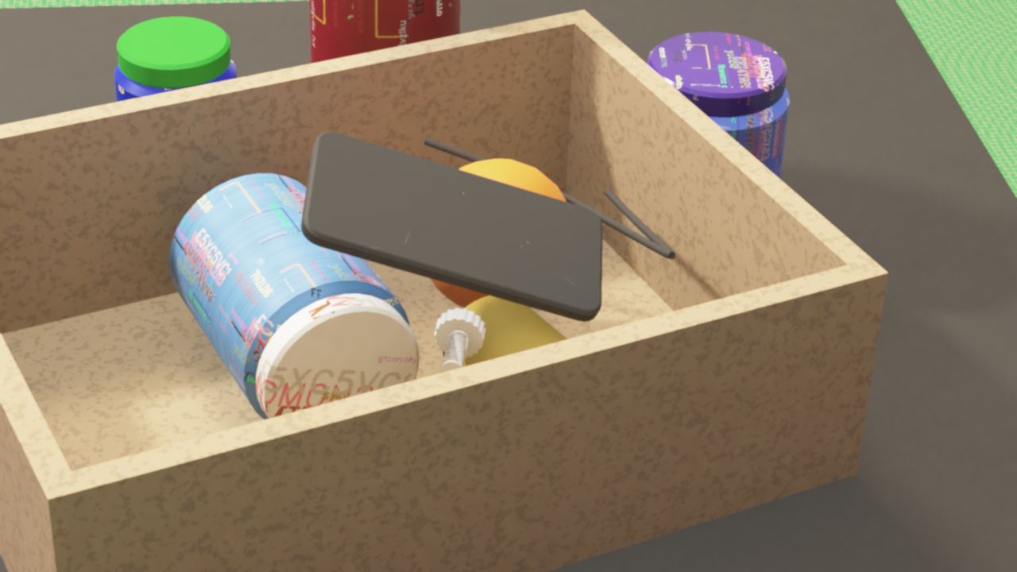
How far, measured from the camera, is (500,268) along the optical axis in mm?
1010

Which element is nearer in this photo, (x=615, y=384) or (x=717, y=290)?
(x=615, y=384)

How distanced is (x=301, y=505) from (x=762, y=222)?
0.966ft

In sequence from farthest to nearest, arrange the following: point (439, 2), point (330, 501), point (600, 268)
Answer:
point (439, 2)
point (600, 268)
point (330, 501)

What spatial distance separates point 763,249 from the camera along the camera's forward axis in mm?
1053

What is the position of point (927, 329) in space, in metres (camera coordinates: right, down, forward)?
(0.230, 0.024, 1.155)

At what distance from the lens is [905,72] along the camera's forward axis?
140.8 centimetres

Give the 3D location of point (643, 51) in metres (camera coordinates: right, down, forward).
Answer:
(0.091, -0.159, 1.423)

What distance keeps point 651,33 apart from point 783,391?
0.508 m

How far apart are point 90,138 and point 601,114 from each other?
0.937 ft

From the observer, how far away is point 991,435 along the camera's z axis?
1076 millimetres

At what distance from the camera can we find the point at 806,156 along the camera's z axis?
1310 mm

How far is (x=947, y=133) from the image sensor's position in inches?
52.77

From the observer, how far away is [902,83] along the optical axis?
139.4 cm

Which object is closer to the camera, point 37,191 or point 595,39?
point 37,191

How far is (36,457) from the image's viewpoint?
2.780ft

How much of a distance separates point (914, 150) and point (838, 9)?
0.199 meters
